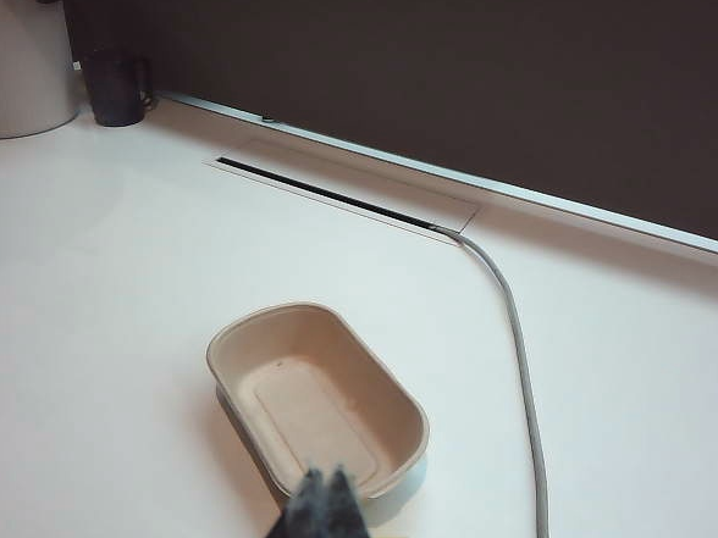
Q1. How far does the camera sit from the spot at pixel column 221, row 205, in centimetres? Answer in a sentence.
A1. I'd estimate 70.1 cm.

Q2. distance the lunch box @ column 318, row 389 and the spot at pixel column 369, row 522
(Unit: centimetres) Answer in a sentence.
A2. I get 12.0 cm.

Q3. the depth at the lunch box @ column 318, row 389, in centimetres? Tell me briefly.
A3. 46.1 cm or so.

